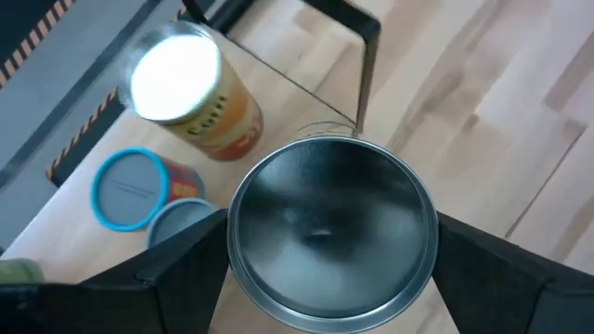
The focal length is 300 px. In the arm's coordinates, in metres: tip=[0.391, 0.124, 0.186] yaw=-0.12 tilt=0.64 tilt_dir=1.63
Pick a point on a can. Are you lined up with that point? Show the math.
Can: at (184, 92)
Where the gripper would land if it went straight down: (327, 222)
Offset right in the picture ≈ -0.087 m
Offset up in the picture ≈ 0.083 m
Picture right, in the arm's axes = (cos(yaw), sin(yaw)) = (cos(-0.12), sin(-0.12)) = (0.993, -0.120)
Picture up, in the arm's axes = (-sin(yaw), cos(yaw)) = (0.120, 0.993)
Move = offset right · picture right + offset up · picture up = -0.087 · (0.993, -0.120) + 0.083 · (0.120, 0.993) = (-0.076, 0.093) m
Target = tip + move = (0.391, 0.124) + (-0.076, 0.093) = (0.315, 0.217) m
Length of the move = √((-0.076)² + 0.093²) = 0.120 m
Lined up (within 0.02 m)? 0.120 ≥ 0.02, so no
